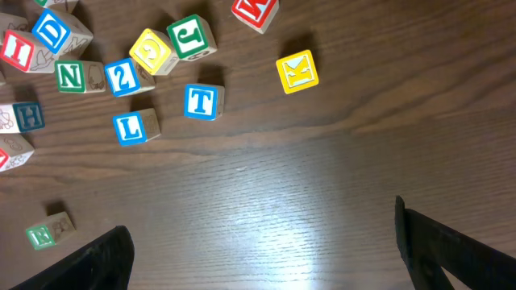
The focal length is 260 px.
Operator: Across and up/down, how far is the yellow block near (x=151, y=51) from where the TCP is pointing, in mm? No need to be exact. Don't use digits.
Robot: Left by ninety-five millimetres and up by forty-nine millimetres.
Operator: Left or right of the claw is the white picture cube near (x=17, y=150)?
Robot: Left.
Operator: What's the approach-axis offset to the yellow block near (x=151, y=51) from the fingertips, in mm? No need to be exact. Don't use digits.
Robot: One hundred seventy-five millimetres.
